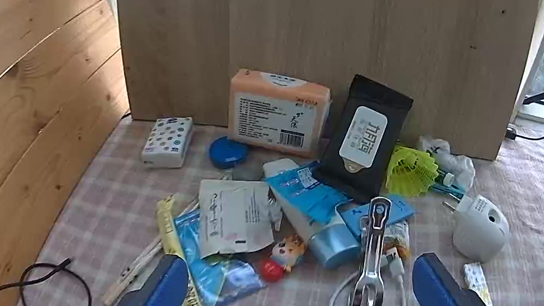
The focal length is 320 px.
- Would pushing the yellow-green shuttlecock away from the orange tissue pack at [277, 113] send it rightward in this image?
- Yes.
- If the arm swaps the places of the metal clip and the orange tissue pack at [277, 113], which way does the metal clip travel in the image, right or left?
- Left.
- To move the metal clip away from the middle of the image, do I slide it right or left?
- Right.
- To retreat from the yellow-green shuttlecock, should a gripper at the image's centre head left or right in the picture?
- Left.
